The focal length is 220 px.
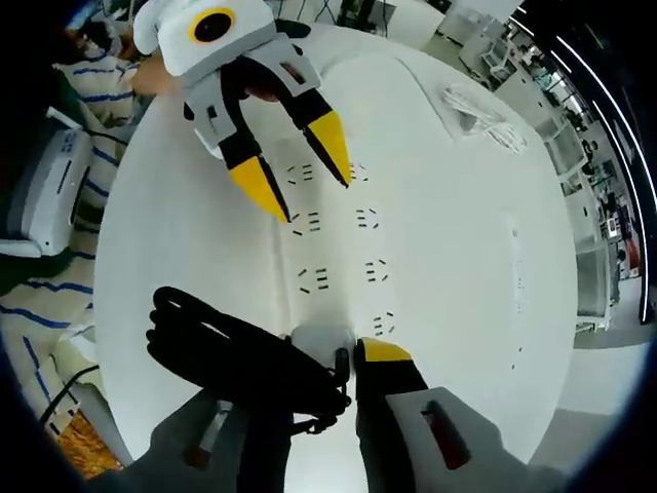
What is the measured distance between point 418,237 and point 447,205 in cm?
7.0

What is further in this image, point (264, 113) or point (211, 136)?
point (264, 113)

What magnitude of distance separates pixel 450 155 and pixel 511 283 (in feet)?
0.73

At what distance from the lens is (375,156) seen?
0.763ft

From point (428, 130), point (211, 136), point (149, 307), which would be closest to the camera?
point (211, 136)

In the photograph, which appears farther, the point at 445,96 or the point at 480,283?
the point at 445,96

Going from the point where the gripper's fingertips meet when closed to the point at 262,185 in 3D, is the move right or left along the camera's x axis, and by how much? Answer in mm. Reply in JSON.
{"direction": "left", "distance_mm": 53}

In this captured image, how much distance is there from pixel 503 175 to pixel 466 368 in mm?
340

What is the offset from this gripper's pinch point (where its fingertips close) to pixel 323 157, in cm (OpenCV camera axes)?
(-1.3, -11.4, 0.8)

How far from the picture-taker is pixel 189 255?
173 millimetres

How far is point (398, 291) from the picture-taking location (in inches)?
8.16

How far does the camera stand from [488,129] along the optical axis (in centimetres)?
27.3

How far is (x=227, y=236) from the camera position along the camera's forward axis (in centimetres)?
18.5

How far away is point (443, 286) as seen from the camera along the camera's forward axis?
0.22 meters

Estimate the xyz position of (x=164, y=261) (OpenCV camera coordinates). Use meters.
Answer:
(-0.154, 0.015, 0.164)

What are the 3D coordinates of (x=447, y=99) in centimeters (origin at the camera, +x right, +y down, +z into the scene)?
(22.1, -27.0, 28.6)

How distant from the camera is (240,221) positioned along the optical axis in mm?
191

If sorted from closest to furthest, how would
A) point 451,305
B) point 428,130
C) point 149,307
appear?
point 149,307 < point 451,305 < point 428,130

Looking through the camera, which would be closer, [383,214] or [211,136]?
[211,136]

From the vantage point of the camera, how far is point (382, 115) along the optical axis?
0.26m

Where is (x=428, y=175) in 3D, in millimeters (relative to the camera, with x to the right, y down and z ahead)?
(131, -91, 248)

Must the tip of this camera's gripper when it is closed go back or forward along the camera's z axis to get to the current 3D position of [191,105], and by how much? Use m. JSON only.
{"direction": "back", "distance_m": 0.022}

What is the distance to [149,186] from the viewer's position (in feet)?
0.56

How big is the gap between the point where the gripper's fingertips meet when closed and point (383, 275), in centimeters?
8.8

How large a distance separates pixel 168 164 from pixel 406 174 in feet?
0.90

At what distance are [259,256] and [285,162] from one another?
0.325ft

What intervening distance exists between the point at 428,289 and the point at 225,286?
205mm
